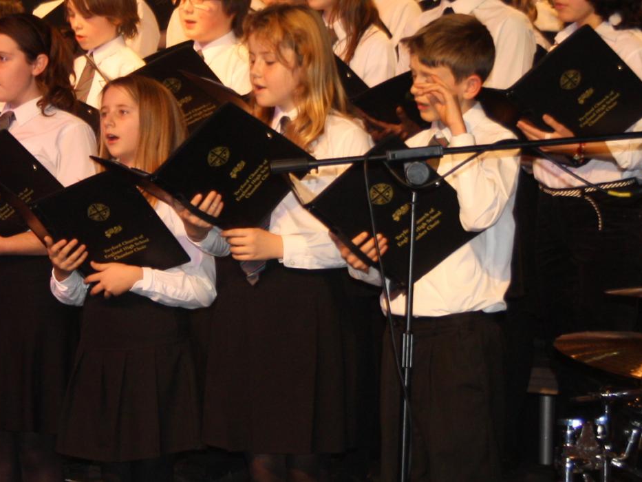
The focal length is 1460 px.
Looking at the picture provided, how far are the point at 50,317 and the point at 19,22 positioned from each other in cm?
88

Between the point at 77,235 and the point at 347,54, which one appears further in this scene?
the point at 347,54

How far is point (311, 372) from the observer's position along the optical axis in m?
3.59

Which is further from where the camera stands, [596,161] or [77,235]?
[596,161]

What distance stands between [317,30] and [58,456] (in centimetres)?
136

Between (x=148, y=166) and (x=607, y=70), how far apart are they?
1175 mm

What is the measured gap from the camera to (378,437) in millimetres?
3982

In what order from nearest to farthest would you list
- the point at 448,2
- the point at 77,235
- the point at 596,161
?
the point at 77,235 → the point at 596,161 → the point at 448,2

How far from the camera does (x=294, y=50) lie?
148 inches

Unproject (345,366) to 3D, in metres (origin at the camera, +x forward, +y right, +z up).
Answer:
(3.68, 0.06, -0.32)

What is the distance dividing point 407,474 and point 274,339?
2.19ft

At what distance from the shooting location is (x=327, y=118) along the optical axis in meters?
3.77

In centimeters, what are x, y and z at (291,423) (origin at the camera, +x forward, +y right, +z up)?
(358, -7, -45)

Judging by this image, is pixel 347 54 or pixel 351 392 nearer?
pixel 351 392

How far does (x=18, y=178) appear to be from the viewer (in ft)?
11.7

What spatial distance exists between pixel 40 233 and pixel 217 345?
529 millimetres

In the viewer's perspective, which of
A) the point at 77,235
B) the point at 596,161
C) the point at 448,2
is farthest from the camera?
the point at 448,2

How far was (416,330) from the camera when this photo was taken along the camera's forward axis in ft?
11.7

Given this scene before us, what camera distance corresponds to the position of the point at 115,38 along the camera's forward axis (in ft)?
15.8

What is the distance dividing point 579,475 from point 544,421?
1.00 meters

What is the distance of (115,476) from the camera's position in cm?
386

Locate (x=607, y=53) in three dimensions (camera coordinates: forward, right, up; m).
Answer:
(3.65, 0.70, 0.46)

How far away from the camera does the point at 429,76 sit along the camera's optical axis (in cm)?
367
